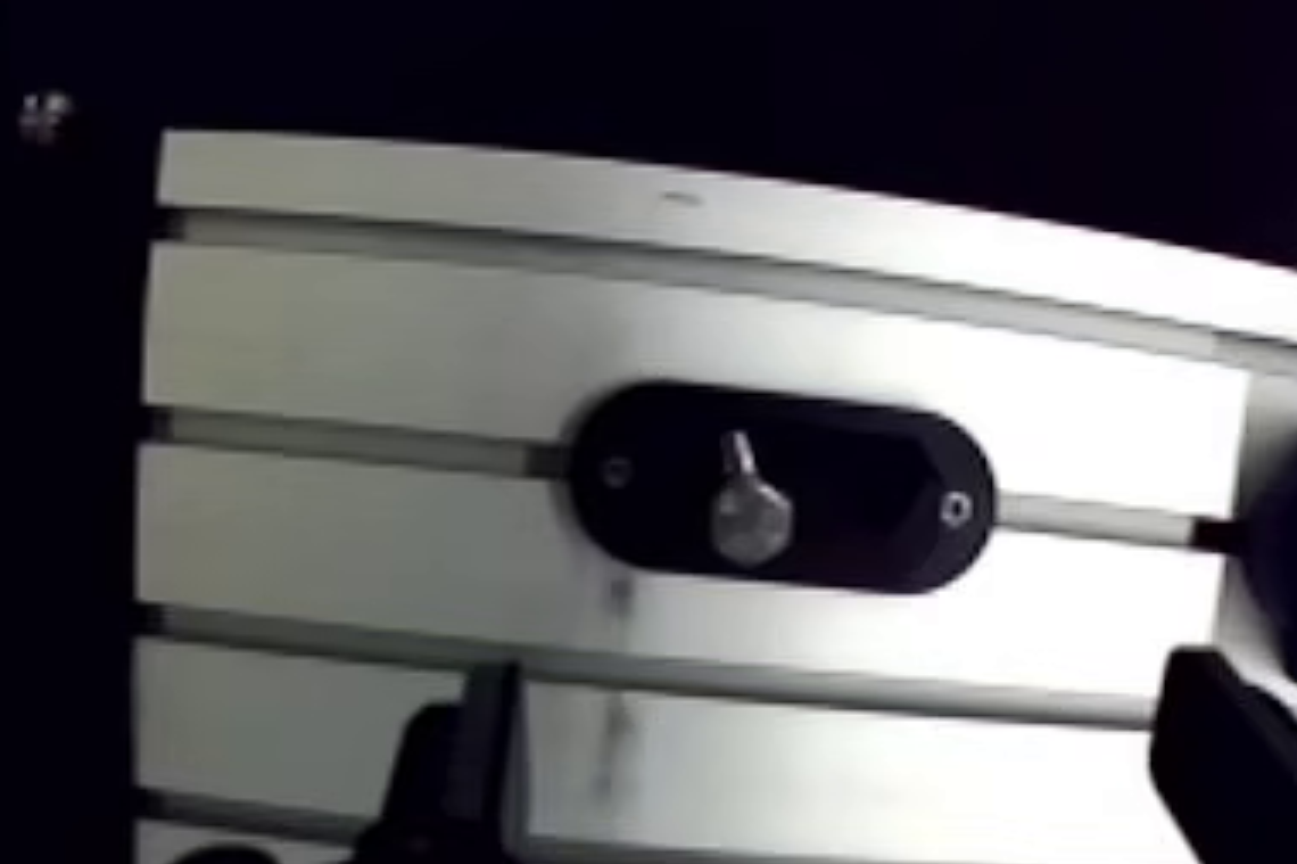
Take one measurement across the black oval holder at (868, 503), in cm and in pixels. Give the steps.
Physical size ≈ 10.6 cm
Edges: (559, 465), (997, 511)
Size in pixels = sqrt((997 - 559)^2 + (511 - 465)^2) = 440 px
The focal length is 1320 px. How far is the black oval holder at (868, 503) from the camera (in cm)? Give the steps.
Depth = focal length * physical size / size in pixels = 1320 * 10.6 / 440 = 31.8 cm
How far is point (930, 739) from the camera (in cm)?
32.9
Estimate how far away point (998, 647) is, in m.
0.325
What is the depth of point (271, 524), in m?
0.316
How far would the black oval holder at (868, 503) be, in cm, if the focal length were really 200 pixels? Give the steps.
Depth = focal length * physical size / size in pixels = 200 * 10.6 / 440 = 4.8 cm
